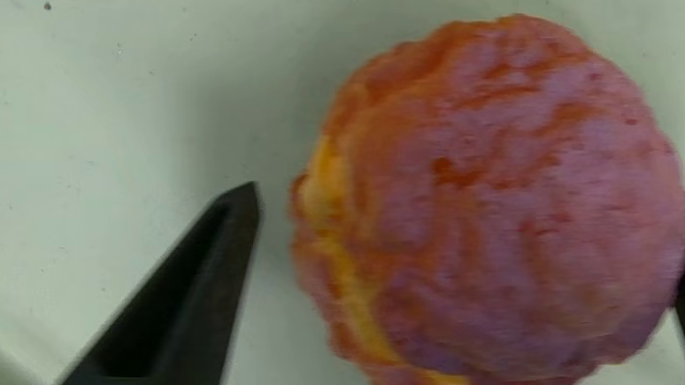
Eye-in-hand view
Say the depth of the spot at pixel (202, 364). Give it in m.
I'd say 0.089 m.
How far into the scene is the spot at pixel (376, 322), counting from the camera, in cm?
Maybe 10.1 cm.
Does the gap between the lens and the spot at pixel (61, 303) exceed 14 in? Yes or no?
No
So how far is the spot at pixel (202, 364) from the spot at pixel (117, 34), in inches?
Best guess: 3.3 in.
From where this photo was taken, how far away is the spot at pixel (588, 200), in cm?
I'd say 9.0 cm.
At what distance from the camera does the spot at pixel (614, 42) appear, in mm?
Around 126 mm.
